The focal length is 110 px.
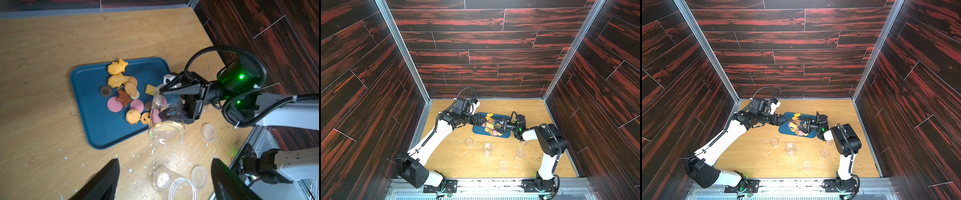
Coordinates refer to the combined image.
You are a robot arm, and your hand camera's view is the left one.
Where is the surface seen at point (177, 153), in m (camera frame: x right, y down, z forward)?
(0.045, 0.162, 0.374)

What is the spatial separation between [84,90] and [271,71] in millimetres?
763

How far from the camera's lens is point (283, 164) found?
338 mm

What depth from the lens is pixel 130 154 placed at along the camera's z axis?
1.026 feet

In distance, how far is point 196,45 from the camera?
575 mm

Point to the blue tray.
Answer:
[96, 124]

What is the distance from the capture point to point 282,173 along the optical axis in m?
0.338

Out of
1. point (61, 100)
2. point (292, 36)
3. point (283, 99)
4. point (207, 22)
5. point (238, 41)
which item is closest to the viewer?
point (283, 99)

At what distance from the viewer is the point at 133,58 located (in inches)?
15.59

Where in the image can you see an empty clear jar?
[165,180]

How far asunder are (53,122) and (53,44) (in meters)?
0.200

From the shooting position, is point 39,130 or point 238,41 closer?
point 39,130

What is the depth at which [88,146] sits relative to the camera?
0.908 feet

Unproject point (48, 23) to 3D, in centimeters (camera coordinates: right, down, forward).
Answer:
(-32.2, -20.3, 31.2)

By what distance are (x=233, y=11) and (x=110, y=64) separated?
2.010ft

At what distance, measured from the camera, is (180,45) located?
1.716 ft

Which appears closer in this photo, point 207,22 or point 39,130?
point 39,130

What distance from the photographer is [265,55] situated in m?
0.520

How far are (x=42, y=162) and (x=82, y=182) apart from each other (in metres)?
0.089
